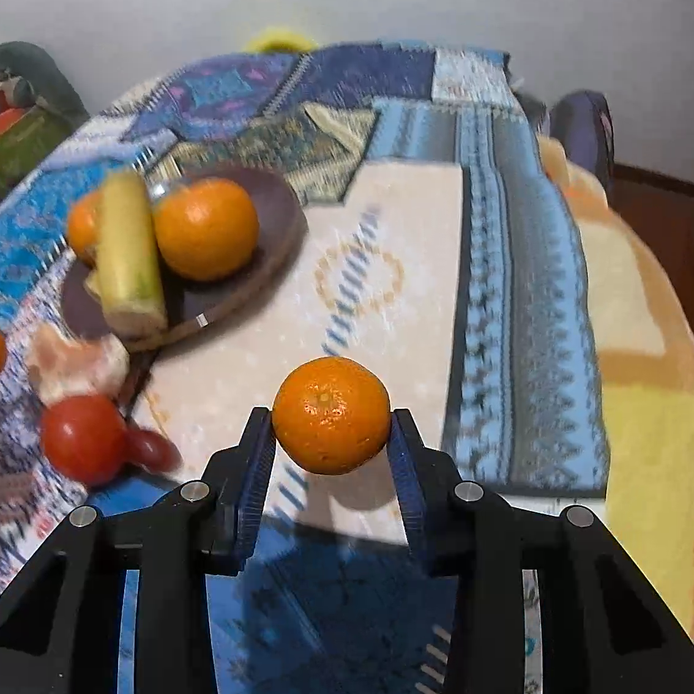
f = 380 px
Which one would be bigger if you held them side by side, the red tomato at pixel (81, 430) or the large orange at pixel (207, 228)?
large orange

Look at the red tomato at pixel (81, 430): is the small orange at pixel (330, 416) to its left or its right in the photo?
right

Do you think the small orange at pixel (330, 416) is too wide for the gripper fingers if they open to 7 centimetres?
no

Which direction on screen, down or up, brings the large orange at pixel (207, 228) to the red tomato at pixel (81, 430)?
down

Thinking about the large orange at pixel (207, 228), would the small orange at pixel (330, 416) need to go farther away from the camera or closer to the camera to end up in the same spot?
farther

Which way, up or down in the image, would the small orange at pixel (330, 416) have to slide to end up at the large orange at pixel (207, 228)?
up

Relative position in the image: is the red tomato at pixel (81, 430) right or left of the large orange at pixel (207, 228)?
left

